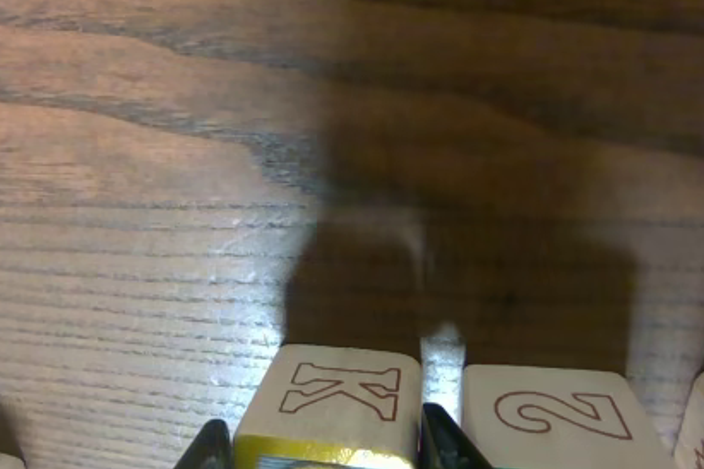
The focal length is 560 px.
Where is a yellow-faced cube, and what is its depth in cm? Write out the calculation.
Position in the image: (329, 423)
Endpoints: (237, 457), (415, 457)
Span in the image = 415 - 237 = 178 px
Real span ~ 2.8 cm
Distance = focal length * real span / span in the image = 560 * 2.8 / 178 = 8.8 cm
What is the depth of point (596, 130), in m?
0.091
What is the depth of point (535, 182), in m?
0.096
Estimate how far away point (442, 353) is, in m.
0.111
